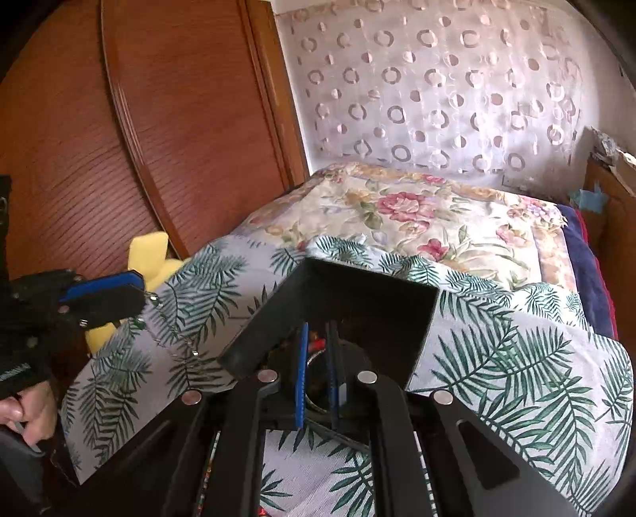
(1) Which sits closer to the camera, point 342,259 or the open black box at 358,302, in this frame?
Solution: The open black box at 358,302, I think.
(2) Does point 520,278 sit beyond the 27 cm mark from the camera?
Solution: yep
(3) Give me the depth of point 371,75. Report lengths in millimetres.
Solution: Point 371,75 sits about 1392 mm away.
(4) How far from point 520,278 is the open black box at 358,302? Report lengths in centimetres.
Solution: Close to 63.7 cm.
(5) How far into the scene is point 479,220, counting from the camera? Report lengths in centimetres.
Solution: I'd say 78.5 cm.
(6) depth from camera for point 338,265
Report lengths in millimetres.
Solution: Maybe 214 mm.
